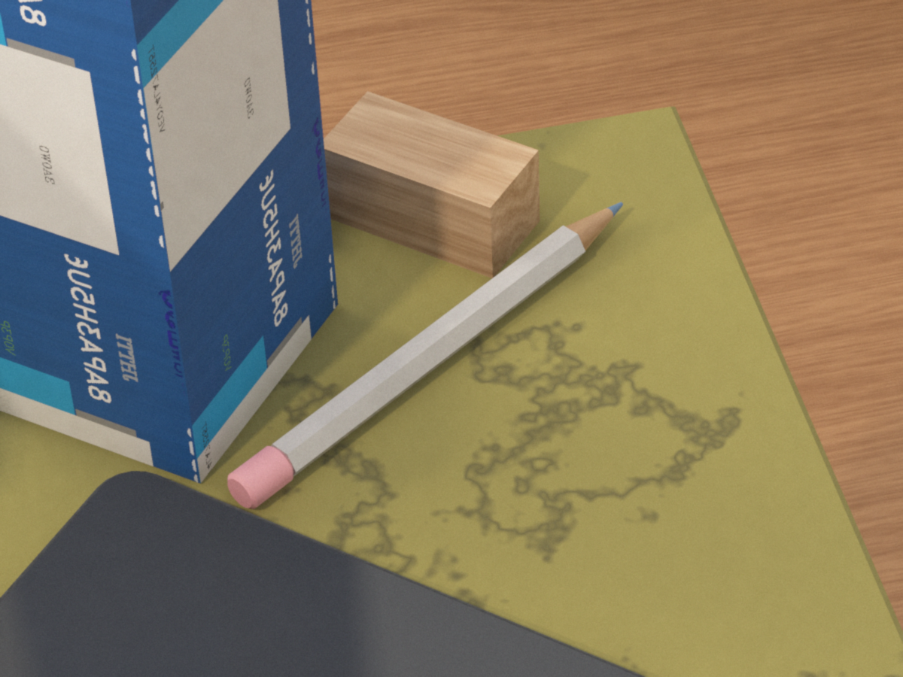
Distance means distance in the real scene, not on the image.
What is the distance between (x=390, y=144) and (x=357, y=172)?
12 mm

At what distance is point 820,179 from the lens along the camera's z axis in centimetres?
169.4

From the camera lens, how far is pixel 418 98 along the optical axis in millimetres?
1763

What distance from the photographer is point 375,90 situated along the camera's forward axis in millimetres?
1770

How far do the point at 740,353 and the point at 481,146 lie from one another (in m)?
0.09

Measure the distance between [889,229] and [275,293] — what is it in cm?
99.5

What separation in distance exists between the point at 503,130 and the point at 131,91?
1.12m

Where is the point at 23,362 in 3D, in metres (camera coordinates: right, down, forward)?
(-0.109, 0.006, 0.709)

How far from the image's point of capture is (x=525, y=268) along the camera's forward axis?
0.75 metres

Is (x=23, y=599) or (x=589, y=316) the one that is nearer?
(x=23, y=599)

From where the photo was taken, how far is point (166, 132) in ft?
2.08

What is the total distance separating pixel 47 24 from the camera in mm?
619

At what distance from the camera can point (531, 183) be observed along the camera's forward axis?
0.76m

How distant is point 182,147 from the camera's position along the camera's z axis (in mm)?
643

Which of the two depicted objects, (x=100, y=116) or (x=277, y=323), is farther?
(x=277, y=323)

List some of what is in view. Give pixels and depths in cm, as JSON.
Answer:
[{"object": "pencil", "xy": [412, 362], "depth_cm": 72.4}]

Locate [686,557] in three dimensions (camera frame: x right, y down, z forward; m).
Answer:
(0.058, 0.054, 0.685)

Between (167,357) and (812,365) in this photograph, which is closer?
(167,357)
